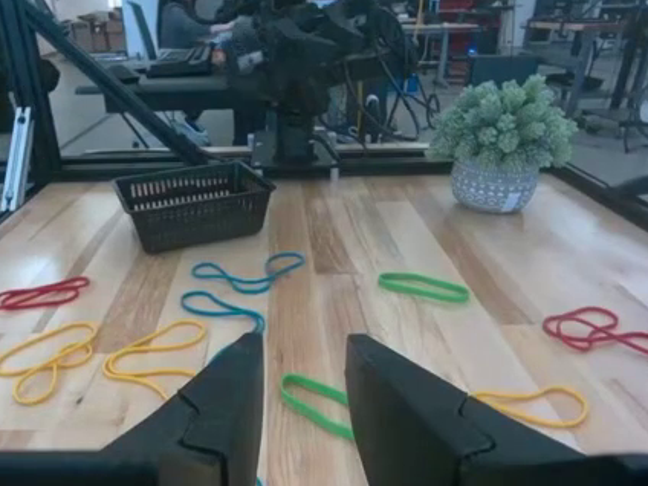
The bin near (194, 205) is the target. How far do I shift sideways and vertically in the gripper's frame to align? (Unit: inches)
Left by 3.0 inches, then down by 2.4 inches
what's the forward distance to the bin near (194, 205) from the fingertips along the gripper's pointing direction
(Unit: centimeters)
Around 38.6 centimeters
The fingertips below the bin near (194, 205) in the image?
Yes
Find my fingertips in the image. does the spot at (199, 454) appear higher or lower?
Lower
